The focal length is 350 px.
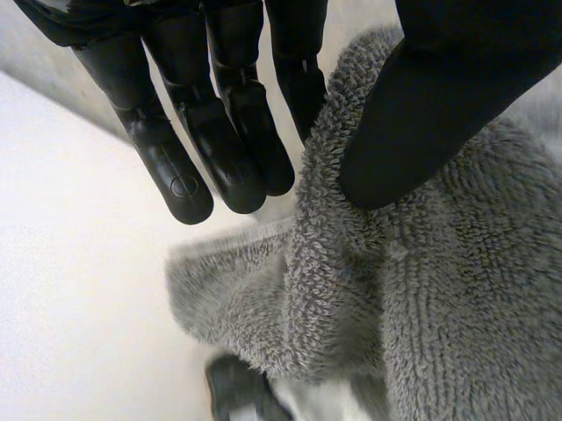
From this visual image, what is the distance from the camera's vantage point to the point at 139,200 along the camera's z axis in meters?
0.555

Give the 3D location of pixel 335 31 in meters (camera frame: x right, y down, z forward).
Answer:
(0.074, -0.250, 0.470)

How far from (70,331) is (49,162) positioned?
262 mm

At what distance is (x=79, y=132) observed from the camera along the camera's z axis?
0.554m

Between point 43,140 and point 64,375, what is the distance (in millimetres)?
361

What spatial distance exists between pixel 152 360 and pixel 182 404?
82mm

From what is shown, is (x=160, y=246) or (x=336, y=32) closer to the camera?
(x=336, y=32)

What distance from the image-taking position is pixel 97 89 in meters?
0.544

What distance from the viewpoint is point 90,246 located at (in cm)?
53.2

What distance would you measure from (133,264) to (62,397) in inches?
8.10

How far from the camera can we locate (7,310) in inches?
19.20

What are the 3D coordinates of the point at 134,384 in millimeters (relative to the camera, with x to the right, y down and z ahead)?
(-221, 258, 515)

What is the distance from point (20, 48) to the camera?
0.552 metres

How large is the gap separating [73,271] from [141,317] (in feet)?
0.409

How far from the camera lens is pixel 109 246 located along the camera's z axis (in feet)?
1.767

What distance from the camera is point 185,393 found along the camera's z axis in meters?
0.529

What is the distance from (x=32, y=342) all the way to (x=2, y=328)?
0.044 meters

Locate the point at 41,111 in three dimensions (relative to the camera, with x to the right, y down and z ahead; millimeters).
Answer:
(-388, -164, 552)

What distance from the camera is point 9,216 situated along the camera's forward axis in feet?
1.687
